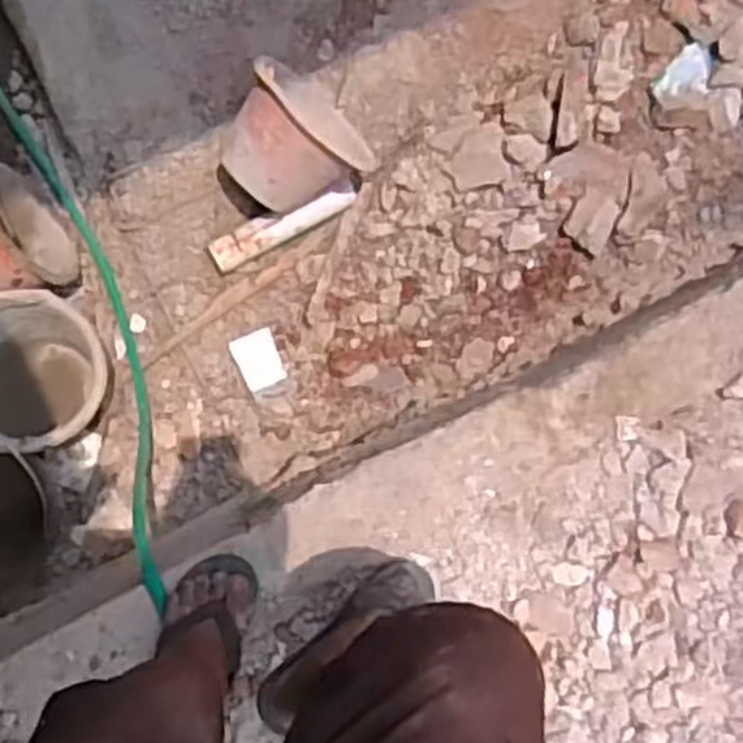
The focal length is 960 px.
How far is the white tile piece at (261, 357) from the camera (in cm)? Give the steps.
Edge pixels: (246, 334), (272, 387)
Actual size ≈ 10.6 cm
Size in the image = √((272 - 246)² + (387 - 334)²) = 59 px
Distance = focal length × actual size / size in the image = 960 × 10.6 / 59 = 172.5 cm
